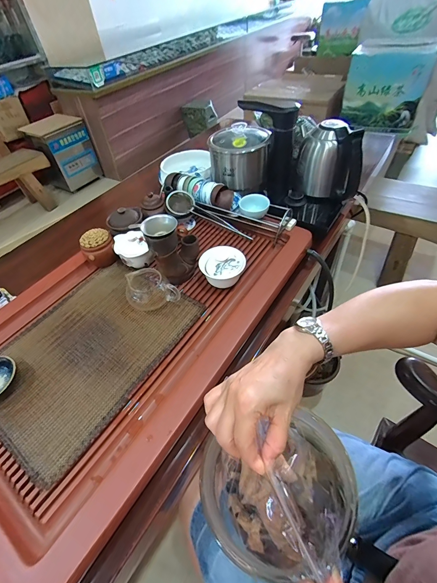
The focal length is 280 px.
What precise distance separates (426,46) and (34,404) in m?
2.587

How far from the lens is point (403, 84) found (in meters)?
1.612

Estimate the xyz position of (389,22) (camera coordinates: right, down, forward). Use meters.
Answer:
(0.988, -1.562, 1.651)

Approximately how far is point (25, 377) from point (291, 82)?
2.438m

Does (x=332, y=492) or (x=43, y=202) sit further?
(x=43, y=202)

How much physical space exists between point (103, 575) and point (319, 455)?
0.313 metres

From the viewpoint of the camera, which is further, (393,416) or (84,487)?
(393,416)

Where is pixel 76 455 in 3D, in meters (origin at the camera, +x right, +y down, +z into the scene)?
(-0.208, 0.238, 0.414)

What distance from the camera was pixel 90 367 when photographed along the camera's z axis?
0.503m

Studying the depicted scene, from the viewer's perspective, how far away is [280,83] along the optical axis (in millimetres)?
2001

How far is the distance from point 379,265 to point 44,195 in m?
2.580

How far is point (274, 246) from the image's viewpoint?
27.02 inches

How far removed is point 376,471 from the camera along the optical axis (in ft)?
1.597

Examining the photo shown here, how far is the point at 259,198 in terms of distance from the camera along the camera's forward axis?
0.716 metres

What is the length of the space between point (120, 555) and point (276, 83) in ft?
8.130

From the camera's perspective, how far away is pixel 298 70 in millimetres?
2055

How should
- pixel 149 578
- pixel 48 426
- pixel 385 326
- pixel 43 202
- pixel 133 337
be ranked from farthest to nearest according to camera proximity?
1. pixel 43 202
2. pixel 149 578
3. pixel 133 337
4. pixel 48 426
5. pixel 385 326

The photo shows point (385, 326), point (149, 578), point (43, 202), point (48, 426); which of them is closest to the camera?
point (385, 326)

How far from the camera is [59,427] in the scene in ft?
1.439

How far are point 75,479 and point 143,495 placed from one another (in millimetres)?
100

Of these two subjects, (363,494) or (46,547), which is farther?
(363,494)

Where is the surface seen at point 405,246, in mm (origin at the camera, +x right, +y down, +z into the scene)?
(920, -225, 1443)

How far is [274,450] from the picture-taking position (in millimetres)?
294
